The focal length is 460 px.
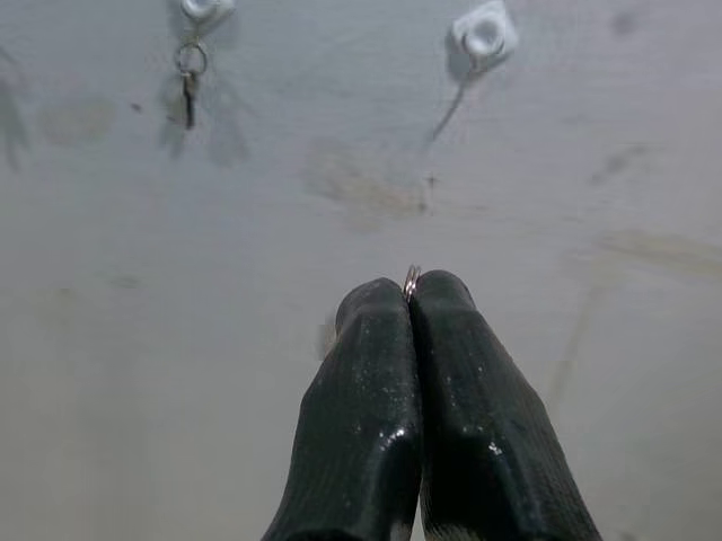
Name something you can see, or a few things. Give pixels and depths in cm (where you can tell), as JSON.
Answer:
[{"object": "key ring", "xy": [411, 278]}, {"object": "free hook", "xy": [486, 35], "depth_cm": 36.4}]

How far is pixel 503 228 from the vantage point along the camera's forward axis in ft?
1.376

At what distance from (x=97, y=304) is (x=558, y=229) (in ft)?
1.587

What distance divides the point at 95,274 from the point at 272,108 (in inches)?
10.52

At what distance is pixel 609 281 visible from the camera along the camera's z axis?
425 mm

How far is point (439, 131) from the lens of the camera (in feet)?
1.302

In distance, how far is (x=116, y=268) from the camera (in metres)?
0.485

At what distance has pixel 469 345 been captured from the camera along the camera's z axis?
0.068 metres

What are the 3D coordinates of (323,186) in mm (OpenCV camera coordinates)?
(-34, -72, 428)

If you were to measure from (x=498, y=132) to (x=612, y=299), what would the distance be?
0.193m

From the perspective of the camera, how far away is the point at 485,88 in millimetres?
378

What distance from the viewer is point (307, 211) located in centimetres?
43.8

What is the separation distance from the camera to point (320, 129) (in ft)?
1.345

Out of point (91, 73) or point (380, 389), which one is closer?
point (380, 389)

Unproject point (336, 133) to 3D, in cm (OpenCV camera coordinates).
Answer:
(-2.1, -11.6, 41.0)

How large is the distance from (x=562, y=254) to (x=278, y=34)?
318 mm

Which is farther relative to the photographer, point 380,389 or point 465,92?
point 465,92
